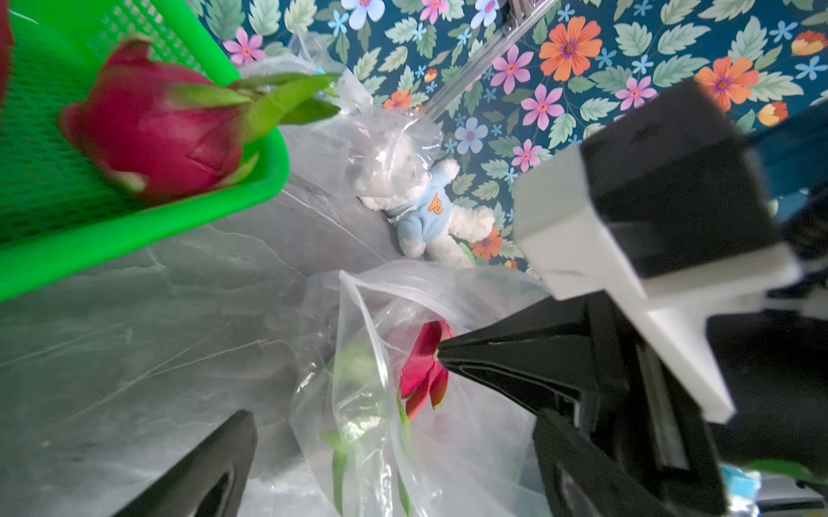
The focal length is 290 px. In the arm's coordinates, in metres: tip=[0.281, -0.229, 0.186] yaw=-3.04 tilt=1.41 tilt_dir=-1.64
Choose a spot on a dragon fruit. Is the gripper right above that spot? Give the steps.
Dragon fruit: at (162, 128)
Spot straight below the gripper: (191, 515)
Error right in the image ≈ -0.132 m
Error up in the image ≈ 0.140 m
Image right, in the arm's axes = (cos(yaw), sin(yaw)) = (cos(-3.04), sin(-3.04)) = (-0.995, -0.101)
Image up, in the arm's axes = (-sin(yaw), cos(yaw)) = (0.101, -0.995)
Move = error right * image right + error up * image up = -0.132 * (-0.995, -0.101) + 0.140 * (0.101, -0.995) = (0.145, -0.126) m
Goal = tip + move = (0.281, -0.229) + (0.145, -0.126) = (0.426, -0.355) m
Distance to move = sqrt(0.145^2 + (-0.126)^2) = 0.192 m
Lined up (within 0.02 m)? 0.192 >= 0.02, so no
